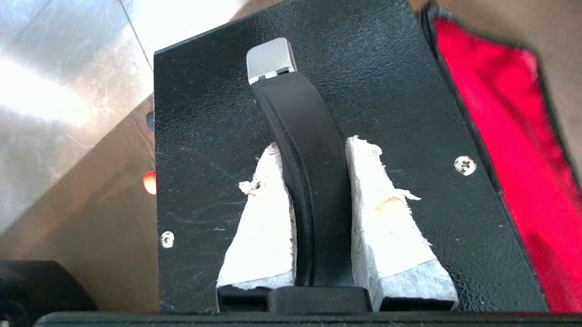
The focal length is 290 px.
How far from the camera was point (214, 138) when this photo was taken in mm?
146

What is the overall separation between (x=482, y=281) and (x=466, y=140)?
0.187 ft

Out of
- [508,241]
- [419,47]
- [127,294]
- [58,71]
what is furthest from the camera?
[58,71]

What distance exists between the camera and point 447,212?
4.64 inches

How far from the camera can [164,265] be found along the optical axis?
0.13 meters

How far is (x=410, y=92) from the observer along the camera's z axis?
0.450ft

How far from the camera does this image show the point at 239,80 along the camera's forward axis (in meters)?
0.15

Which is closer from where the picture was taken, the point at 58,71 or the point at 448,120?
the point at 448,120

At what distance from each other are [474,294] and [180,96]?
160 mm

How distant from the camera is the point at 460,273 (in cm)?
11.1

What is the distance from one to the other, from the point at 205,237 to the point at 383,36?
0.429 ft

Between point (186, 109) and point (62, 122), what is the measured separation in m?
0.67

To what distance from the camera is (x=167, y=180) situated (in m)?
0.14

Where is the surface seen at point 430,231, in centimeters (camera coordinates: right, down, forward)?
(5.5, 2.6, 11.7)

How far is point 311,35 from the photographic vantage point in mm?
155

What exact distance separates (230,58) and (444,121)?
0.365 feet

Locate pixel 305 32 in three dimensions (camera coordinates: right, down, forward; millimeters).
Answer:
(7, -70, 156)

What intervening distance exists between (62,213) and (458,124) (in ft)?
2.33

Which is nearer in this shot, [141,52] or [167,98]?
[167,98]

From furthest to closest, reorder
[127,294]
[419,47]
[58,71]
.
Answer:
[58,71], [127,294], [419,47]

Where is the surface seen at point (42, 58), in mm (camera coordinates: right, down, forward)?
(-621, -268, 731)

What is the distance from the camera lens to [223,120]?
14.8 cm
